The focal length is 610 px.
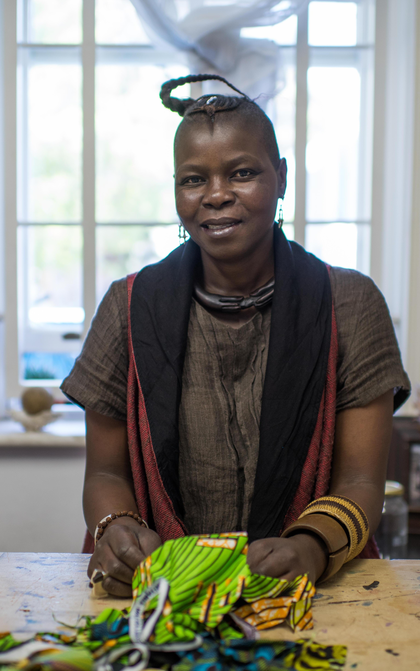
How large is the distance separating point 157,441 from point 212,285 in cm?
35

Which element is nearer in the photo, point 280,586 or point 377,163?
point 280,586

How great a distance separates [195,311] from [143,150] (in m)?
1.55

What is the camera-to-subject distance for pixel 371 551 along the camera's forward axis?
1.20 meters

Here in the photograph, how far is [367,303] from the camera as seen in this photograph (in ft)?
4.00

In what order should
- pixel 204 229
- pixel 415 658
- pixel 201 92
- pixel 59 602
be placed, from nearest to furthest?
pixel 415 658, pixel 59 602, pixel 204 229, pixel 201 92

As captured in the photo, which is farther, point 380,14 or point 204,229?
point 380,14

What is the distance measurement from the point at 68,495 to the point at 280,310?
60.2 inches

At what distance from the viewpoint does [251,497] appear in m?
1.17

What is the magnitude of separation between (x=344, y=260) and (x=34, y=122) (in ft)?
4.73

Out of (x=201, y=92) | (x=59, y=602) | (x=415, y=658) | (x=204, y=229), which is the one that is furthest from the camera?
(x=201, y=92)

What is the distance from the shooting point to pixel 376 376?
1.14 m

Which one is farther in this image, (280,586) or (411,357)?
(411,357)

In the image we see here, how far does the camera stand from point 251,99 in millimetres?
1600

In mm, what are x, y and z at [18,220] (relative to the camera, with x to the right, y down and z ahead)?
(-804, -482, 2576)

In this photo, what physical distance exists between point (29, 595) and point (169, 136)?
85.1 inches

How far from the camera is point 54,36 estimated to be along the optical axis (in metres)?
2.59

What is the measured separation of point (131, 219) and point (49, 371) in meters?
0.75

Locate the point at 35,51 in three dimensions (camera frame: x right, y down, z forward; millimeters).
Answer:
(-734, -1198, 2590)

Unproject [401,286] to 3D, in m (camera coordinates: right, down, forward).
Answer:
(0.79, -0.21, 2.55)

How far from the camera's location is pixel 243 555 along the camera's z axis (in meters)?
0.72

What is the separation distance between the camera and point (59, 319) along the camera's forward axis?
2668 millimetres

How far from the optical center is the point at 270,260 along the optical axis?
128 centimetres
